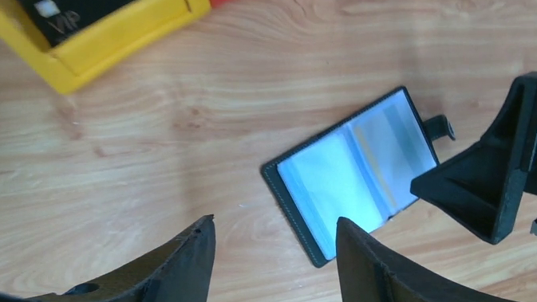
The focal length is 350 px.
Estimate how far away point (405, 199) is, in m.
0.321
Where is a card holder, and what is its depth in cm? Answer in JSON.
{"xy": [342, 175], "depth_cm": 30.0}
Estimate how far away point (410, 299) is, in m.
0.067
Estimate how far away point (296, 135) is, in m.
0.298
